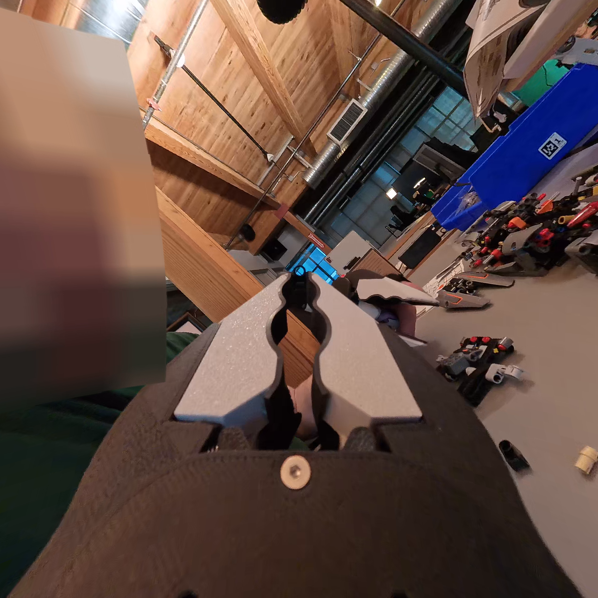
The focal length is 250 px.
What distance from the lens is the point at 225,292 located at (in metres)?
0.873

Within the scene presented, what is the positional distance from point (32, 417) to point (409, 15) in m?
6.438

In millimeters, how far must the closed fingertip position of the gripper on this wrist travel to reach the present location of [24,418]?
254

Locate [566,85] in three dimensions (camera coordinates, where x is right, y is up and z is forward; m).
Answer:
(0.485, 0.386, 0.455)

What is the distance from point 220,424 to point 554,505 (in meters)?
0.168

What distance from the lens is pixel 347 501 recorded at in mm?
46

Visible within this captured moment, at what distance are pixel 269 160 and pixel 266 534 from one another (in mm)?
4874

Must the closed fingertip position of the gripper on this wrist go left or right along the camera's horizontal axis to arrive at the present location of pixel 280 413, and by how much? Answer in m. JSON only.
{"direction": "left", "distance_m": 0.027}

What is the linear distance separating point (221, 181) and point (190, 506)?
459.5cm

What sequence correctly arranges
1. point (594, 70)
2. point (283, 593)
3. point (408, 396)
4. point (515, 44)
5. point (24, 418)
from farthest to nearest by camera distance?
point (594, 70), point (515, 44), point (24, 418), point (408, 396), point (283, 593)

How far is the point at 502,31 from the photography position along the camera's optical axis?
0.272m

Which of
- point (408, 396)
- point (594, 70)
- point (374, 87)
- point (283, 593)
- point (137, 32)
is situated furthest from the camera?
point (374, 87)

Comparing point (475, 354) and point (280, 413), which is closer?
point (475, 354)

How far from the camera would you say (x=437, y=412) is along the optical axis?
2.55 inches

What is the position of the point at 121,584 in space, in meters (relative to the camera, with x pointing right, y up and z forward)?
(-0.026, -0.042, 0.037)

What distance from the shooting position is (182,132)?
9.681 feet

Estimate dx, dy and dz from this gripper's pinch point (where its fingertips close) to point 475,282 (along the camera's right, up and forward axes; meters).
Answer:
(0.246, 0.009, 0.198)

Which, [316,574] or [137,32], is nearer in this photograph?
[316,574]

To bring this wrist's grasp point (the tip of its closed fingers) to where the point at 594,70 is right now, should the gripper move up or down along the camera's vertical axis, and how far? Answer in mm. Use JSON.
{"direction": "up", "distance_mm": 394}

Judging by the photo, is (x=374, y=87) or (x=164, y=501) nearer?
(x=164, y=501)

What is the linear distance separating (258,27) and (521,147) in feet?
11.905

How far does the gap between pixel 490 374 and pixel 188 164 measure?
12.999 ft

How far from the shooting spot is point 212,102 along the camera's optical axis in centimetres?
295.7

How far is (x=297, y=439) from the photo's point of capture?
38.7 centimetres

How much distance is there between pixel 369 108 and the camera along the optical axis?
4317 millimetres

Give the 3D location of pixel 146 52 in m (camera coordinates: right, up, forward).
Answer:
(-1.299, 2.096, 2.133)

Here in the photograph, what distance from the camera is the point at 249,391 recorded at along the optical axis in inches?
2.72
